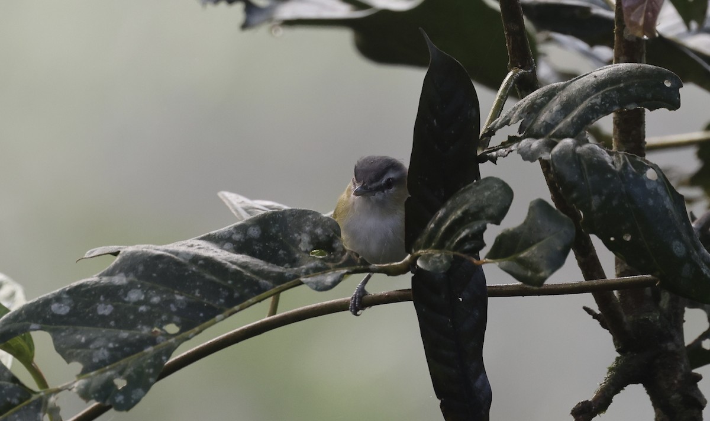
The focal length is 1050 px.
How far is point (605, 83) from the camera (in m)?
0.258
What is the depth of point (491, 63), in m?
0.424
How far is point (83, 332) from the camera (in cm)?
25.6
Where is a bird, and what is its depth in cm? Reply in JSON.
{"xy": [373, 215], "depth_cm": 43.2}
